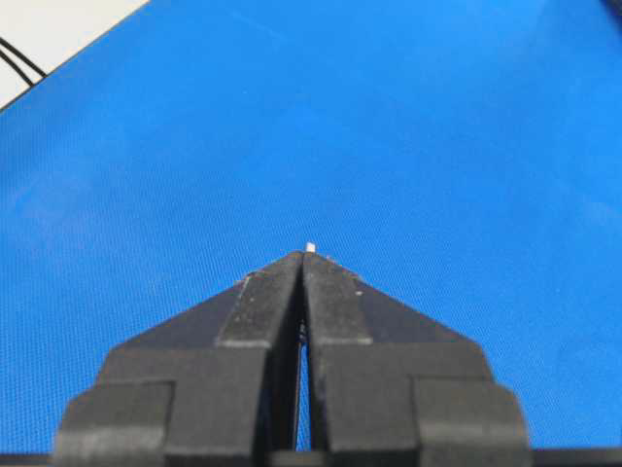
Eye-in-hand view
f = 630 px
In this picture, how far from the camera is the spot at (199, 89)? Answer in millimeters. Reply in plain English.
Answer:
The distance between the lens and the spot at (199, 89) is 330 millimeters.
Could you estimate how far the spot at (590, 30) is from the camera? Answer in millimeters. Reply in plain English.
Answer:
Relative to the camera, the spot at (590, 30) sits at a depth of 473 millimeters.
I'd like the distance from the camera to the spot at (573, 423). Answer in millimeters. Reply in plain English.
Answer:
The spot at (573, 423) appears at a camera distance of 256 millimeters.
